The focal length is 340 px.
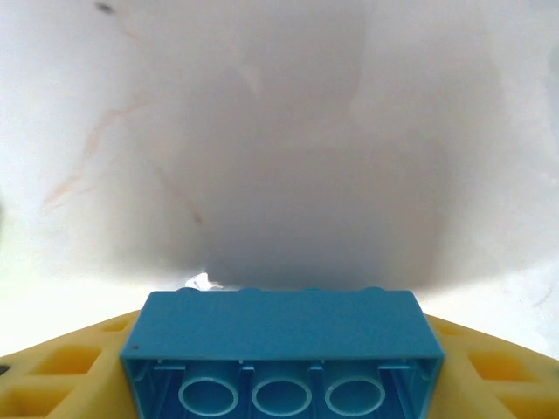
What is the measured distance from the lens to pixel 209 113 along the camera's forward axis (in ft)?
0.284

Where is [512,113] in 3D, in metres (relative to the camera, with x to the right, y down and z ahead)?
(0.057, -0.023, 0.083)

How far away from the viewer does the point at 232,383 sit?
0.073 m

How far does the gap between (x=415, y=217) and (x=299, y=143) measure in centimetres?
3.9

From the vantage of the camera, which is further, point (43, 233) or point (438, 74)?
point (43, 233)

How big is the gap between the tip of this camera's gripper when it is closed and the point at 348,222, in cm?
3.5

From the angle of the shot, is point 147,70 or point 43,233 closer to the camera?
point 147,70

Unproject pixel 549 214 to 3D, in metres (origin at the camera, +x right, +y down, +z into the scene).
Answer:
(0.075, 0.001, 0.093)

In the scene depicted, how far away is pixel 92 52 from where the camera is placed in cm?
8.2

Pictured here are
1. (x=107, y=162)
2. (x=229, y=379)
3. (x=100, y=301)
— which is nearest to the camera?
(x=229, y=379)

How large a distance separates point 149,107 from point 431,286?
0.314ft

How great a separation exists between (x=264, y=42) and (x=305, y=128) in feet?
0.073

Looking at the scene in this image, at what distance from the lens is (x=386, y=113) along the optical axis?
85 millimetres

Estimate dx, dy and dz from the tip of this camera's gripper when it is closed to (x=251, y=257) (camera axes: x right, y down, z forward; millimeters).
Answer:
(-9, -19, 10)

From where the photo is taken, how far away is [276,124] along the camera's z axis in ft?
0.285

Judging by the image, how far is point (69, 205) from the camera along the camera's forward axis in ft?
0.327

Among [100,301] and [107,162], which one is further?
[100,301]

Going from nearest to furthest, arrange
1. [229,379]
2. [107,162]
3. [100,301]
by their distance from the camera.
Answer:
[229,379]
[107,162]
[100,301]

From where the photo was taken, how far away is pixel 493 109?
0.083 metres

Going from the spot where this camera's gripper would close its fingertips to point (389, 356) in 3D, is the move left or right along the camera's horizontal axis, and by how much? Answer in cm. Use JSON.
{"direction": "right", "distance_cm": 2.1}

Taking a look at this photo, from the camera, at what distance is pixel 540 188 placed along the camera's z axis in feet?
0.296

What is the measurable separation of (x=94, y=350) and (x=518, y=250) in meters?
0.112

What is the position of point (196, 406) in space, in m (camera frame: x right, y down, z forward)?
(-0.018, 0.044, 0.076)

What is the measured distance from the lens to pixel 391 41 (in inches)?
3.07

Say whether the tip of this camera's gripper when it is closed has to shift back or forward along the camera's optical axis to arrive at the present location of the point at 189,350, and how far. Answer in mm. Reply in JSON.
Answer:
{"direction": "back", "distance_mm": 24}

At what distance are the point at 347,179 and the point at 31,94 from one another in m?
0.085

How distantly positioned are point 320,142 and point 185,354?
0.058 m
